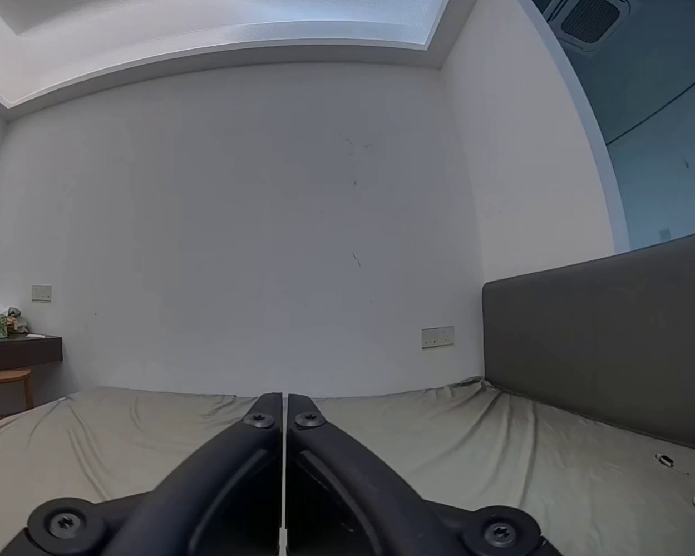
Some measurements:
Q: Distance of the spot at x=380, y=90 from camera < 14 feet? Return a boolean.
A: True
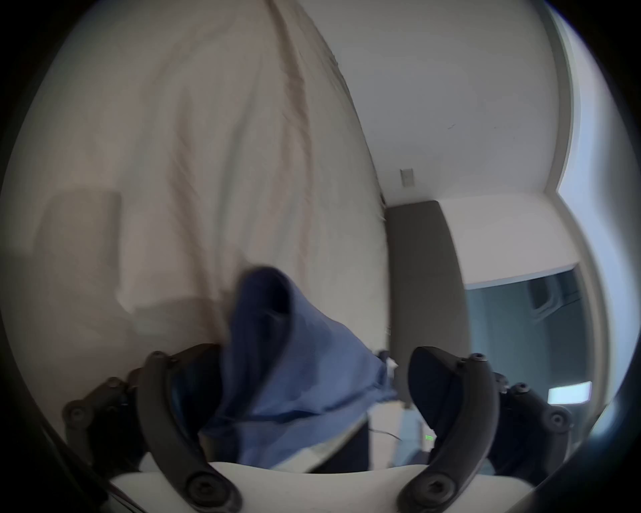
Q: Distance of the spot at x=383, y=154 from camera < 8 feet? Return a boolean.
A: True
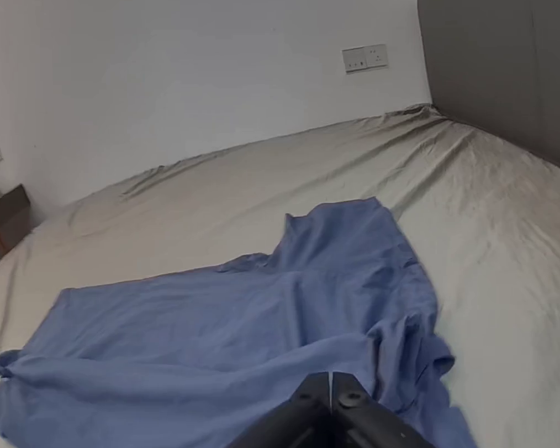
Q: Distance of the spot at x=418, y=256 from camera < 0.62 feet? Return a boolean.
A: False
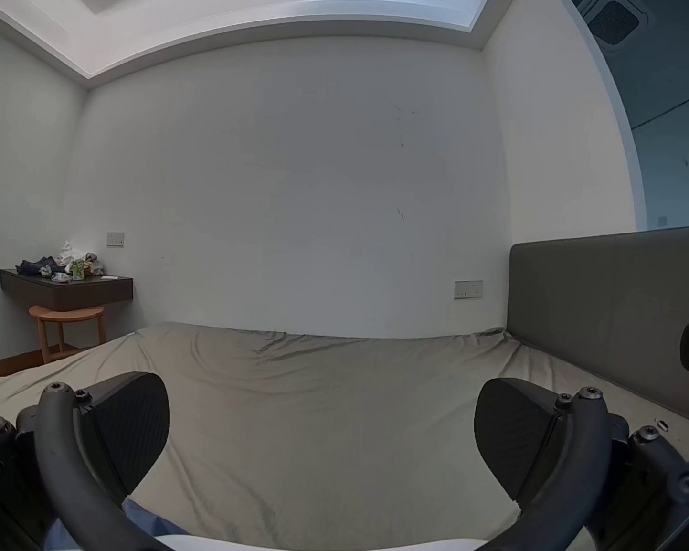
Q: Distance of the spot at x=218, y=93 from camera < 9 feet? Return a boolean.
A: True
